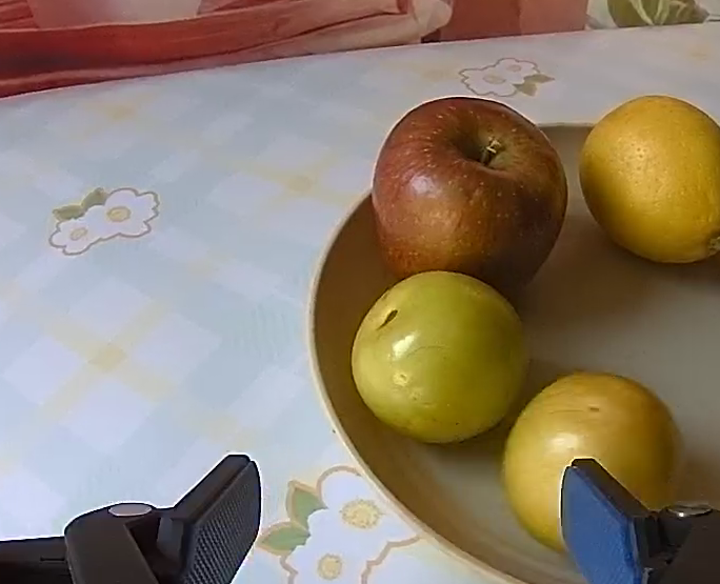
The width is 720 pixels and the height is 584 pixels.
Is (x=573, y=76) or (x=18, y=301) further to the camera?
(x=573, y=76)

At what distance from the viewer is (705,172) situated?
23.5 cm

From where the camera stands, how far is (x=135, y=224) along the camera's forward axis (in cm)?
29.8

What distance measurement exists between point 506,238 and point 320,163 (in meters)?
0.121

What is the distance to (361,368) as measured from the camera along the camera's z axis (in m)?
0.200

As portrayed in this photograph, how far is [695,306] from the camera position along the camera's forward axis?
254mm

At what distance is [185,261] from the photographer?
28.2 centimetres

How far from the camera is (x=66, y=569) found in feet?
0.297

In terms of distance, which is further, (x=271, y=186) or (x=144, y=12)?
(x=144, y=12)

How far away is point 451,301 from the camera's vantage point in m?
0.200

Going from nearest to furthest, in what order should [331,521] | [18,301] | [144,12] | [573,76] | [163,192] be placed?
[331,521], [18,301], [163,192], [573,76], [144,12]

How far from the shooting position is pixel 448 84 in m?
0.368

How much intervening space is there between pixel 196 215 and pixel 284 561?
148 mm

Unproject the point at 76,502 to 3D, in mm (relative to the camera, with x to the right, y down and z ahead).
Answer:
(-82, 61, 213)

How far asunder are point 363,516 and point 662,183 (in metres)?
0.139

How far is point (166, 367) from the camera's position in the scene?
247 millimetres

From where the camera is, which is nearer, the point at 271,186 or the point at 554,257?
the point at 554,257

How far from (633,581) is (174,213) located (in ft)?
0.797

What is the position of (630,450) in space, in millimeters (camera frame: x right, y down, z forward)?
(61, 36, 169)

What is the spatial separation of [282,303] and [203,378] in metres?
0.039

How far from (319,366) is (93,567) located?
0.128 meters

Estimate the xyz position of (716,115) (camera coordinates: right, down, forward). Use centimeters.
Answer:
(17.2, -8.6, 34.9)

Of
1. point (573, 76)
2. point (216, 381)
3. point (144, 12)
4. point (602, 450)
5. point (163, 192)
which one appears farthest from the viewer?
point (144, 12)
